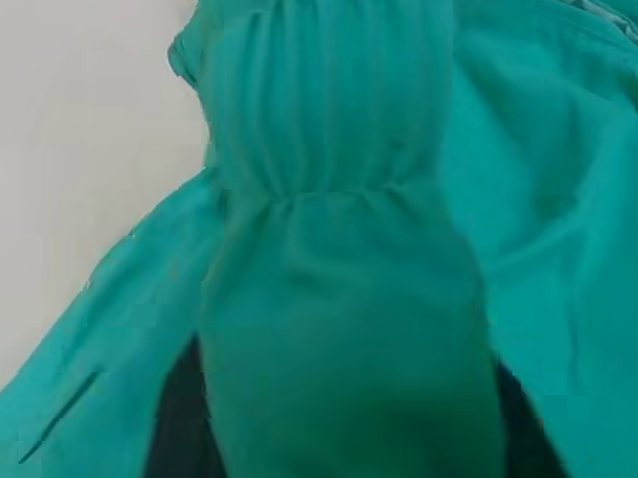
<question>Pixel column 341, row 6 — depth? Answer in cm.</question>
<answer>Pixel column 341, row 6 sits about 6 centimeters away.</answer>
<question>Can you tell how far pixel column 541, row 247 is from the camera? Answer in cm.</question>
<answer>15 centimeters, roughly.</answer>
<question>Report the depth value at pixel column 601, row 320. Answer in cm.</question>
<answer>It's 15 centimeters away.</answer>
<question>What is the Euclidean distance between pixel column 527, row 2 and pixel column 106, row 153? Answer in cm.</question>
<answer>approx 17 centimeters</answer>
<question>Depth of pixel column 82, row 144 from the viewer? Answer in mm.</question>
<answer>241 millimeters or so.</answer>
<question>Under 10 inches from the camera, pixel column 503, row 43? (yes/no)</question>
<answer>Yes</answer>
